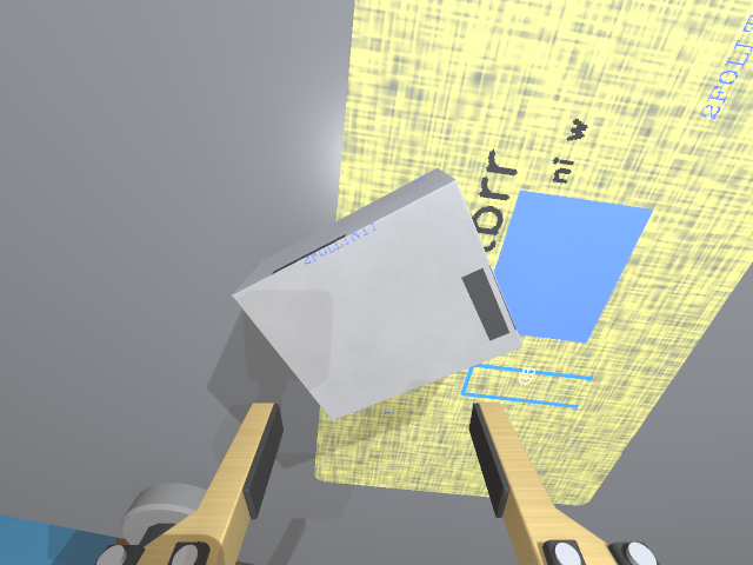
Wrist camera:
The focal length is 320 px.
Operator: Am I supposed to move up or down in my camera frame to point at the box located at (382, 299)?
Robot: Up
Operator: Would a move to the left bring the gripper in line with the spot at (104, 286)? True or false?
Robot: True
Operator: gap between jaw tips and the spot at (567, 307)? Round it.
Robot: 0.16m
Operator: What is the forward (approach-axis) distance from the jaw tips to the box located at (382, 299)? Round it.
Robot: 0.05m
